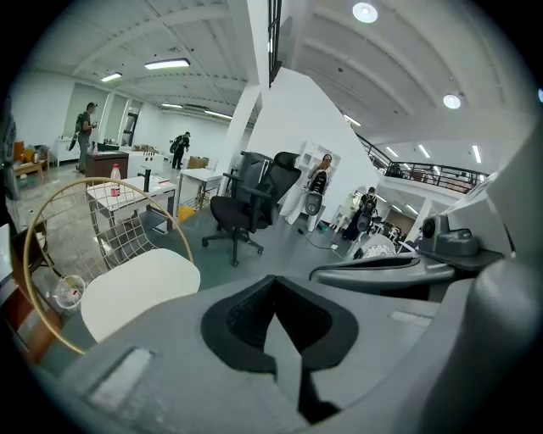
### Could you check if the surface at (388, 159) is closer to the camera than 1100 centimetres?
yep

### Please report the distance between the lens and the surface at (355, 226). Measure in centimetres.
approx. 292.9 centimetres

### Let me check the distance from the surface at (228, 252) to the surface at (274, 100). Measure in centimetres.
approx. 342.5 centimetres

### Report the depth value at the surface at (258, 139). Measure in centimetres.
approx. 279.4 centimetres

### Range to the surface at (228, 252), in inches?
approx. 48.2 inches

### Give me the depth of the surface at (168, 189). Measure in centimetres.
approx. 95.1 centimetres

